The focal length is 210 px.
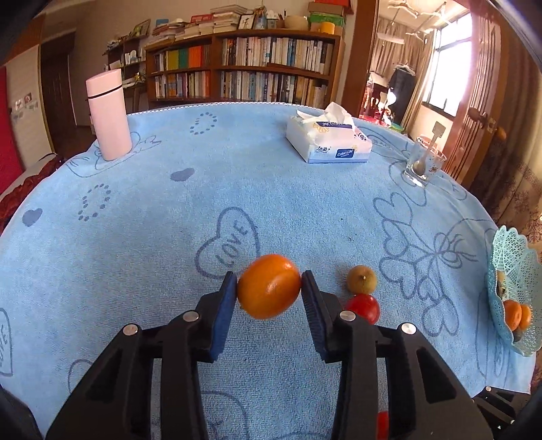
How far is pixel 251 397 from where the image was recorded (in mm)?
101

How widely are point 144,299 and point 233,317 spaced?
7.5 cm

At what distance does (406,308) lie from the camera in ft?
0.501

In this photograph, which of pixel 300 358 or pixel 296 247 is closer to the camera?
pixel 300 358

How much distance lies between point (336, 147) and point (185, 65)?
1661mm

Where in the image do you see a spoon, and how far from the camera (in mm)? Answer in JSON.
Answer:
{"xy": [423, 166], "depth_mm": 291}

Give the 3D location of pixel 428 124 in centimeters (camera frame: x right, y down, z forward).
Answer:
(285.1, -176.3, 258.2)

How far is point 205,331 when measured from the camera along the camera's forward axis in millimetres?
70

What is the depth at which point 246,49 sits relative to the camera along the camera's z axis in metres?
0.989

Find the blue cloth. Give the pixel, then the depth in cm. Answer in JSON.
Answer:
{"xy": [169, 237], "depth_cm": 18.2}

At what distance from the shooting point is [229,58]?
1.069m

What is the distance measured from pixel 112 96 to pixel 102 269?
0.261 m

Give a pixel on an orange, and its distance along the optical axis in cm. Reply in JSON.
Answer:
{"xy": [269, 286], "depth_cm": 11.0}

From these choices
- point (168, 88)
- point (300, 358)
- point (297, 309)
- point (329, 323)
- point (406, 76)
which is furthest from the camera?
point (406, 76)

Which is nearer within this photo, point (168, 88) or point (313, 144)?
point (313, 144)

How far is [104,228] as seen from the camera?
17.2cm

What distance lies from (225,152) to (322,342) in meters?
0.285

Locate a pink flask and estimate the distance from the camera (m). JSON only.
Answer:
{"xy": [108, 115], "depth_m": 0.224}

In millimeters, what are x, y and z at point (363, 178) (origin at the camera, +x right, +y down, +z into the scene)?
(141, -66, 283)

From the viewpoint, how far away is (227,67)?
1.089m

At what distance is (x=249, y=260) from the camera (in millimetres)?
178

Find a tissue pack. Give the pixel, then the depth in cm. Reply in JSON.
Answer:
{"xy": [329, 139], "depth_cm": 27.9}
